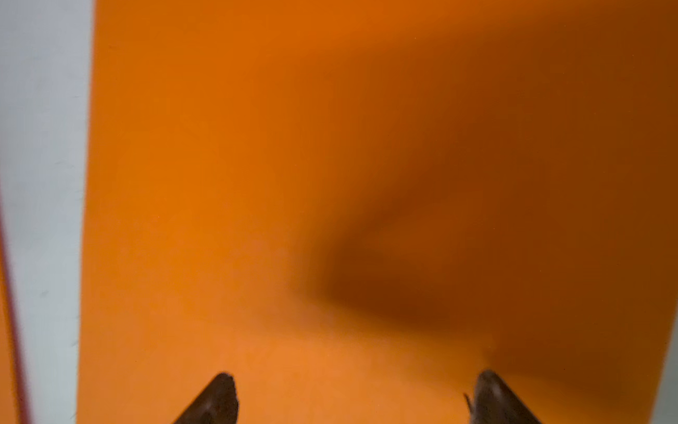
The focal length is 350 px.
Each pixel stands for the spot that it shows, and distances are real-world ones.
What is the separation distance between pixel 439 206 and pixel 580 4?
0.209ft

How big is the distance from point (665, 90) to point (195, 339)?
170 millimetres

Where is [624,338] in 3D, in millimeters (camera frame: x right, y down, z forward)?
(80, 33, 98)

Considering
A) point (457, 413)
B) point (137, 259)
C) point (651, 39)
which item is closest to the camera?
point (651, 39)

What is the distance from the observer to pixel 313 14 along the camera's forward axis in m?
0.11

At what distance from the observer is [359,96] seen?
0.364 feet

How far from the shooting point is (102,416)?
0.16 m

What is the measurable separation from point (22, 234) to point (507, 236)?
0.667 ft

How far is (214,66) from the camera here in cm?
12.5

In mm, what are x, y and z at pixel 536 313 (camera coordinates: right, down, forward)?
(59, 28, 104)

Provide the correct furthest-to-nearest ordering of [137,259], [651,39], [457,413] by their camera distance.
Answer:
1. [137,259]
2. [457,413]
3. [651,39]

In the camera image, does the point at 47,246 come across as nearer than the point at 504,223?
No

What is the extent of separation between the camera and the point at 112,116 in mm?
142

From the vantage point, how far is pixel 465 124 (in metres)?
0.10

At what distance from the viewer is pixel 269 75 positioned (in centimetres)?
11.9

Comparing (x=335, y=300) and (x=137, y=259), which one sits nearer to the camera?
(x=335, y=300)

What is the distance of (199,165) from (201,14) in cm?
5.1

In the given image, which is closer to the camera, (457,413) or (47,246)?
(457,413)

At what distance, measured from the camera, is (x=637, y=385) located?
98 millimetres

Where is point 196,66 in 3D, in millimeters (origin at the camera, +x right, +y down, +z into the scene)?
(-52, -50, 127)

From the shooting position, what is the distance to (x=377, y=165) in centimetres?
11.2

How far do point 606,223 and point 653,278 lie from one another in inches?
0.71

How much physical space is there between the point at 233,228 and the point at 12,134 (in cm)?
11.7
